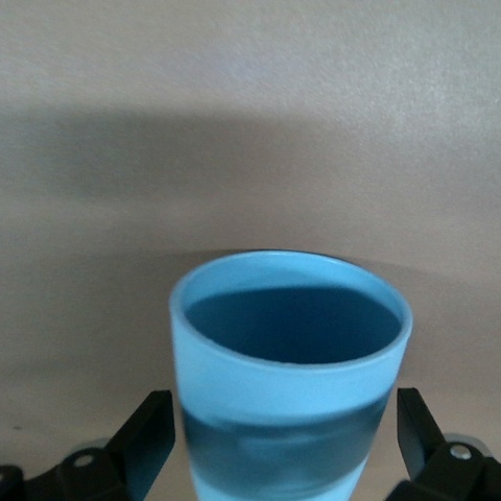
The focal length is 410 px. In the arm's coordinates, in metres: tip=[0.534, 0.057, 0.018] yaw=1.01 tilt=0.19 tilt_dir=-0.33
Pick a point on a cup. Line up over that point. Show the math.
Cup: at (288, 387)
Where the gripper would land: (286, 399)
Offset right in the picture ≈ 0.002 m
Offset up in the picture ≈ 0.036 m
Picture right, in the arm's axes = (cos(yaw), sin(yaw)) = (cos(1.01), sin(1.01)) = (0.532, 0.847)
Picture up, in the arm's axes = (-sin(yaw), cos(yaw)) = (-0.847, 0.532)
Move = offset right * picture right + offset up * picture up = 0.002 * (0.532, 0.847) + 0.036 * (-0.847, 0.532) = (-0.029, 0.021) m
New position = tip + move = (0.534, 0.057) + (-0.029, 0.021) = (0.505, 0.078) m
Length of the move = sqrt((-0.029)^2 + 0.021^2) = 0.036 m
Lined up already (within 0.02 m)? 0.036 >= 0.02, so no
